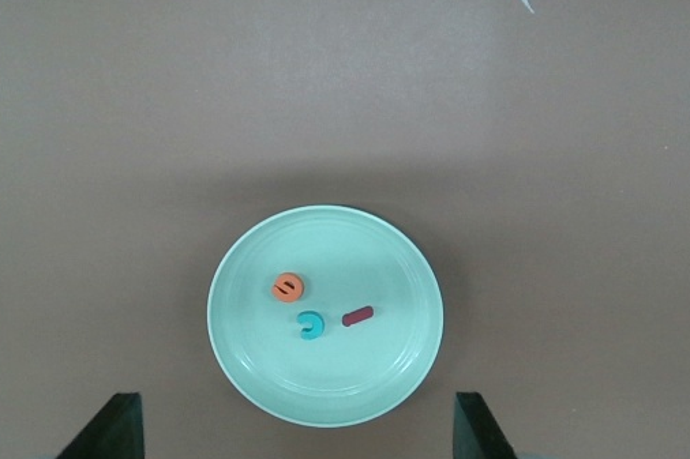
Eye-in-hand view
The green plate at (345, 376) is approximately 19.6 cm in width.
